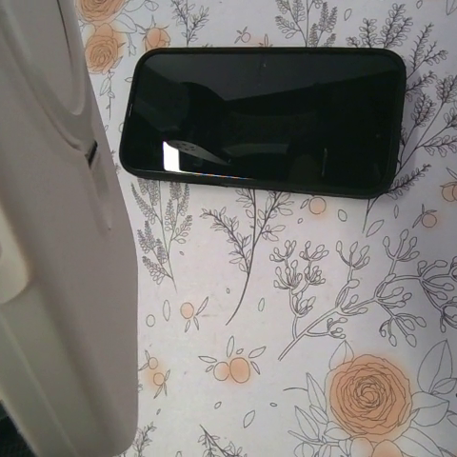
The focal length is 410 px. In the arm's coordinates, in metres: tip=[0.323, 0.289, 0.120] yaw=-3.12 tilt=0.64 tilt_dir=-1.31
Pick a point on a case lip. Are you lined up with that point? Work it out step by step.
Case lip: pixel (372, 192)
Spot straight below the gripper: (329, 338)
Offset right in the image ≈ 0.024 m
Offset up in the image ≈ 0.070 m
Image right, in the arm's axes = (cos(yaw), sin(yaw)) = (cos(-3.12), sin(-3.12)) = (-1.000, -0.022)
Image up, in the arm's axes = (-sin(yaw), cos(yaw)) = (0.022, -1.000)
Move = offset right × image right + offset up × image up = 0.024 × (-1.000, -0.022) + 0.070 × (0.022, -1.000) = (-0.022, -0.071) m
Goal = tip + move = (0.323, 0.289) + (-0.022, -0.071) = (0.301, 0.218) m
Distance to move = √((-0.022)² + (-0.071)²) = 0.074 m
Lined up (within 0.02 m)? 0.074 ≥ 0.02, so no
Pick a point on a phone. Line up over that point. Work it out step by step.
Phone: pixel (260, 118)
Spot straight below the gripper: (329, 338)
Offset right in the image ≈ -0.032 m
Offset up in the image ≈ 0.113 m
Image right, in the arm's axes = (cos(yaw), sin(yaw)) = (cos(-3.12), sin(-3.12)) = (-1.000, -0.022)
Image up, in the arm's axes = (-sin(yaw), cos(yaw)) = (0.022, -1.000)
Move = offset right × image right + offset up × image up = -0.032 × (-1.000, -0.022) + 0.113 × (0.022, -1.000) = (0.034, -0.112) m
Goal = tip + move = (0.323, 0.289) + (0.034, -0.112) = (0.357, 0.177) m
Distance to move = √(0.034² + (-0.112)²) = 0.117 m
Lined up before the move (within 0.02 m)? 0.117 ≥ 0.02, so no
